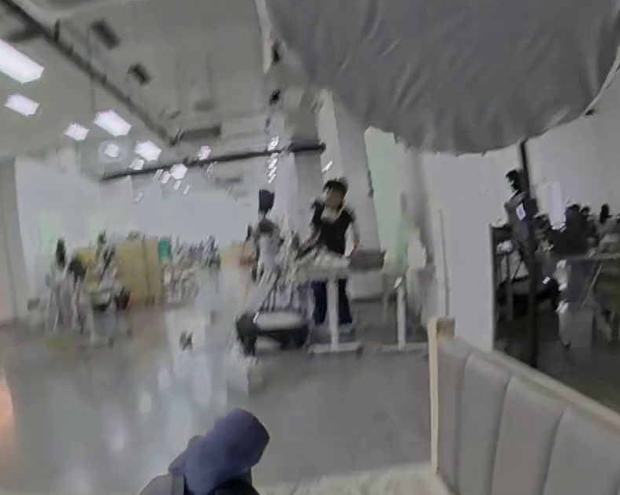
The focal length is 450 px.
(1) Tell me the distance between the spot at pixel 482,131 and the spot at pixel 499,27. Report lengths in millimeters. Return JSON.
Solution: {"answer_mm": 272}
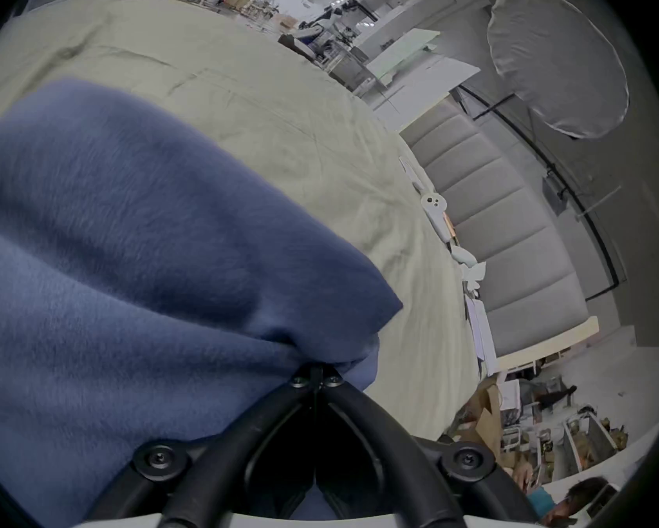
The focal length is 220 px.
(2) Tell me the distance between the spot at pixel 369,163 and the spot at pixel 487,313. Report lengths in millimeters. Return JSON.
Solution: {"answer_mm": 592}
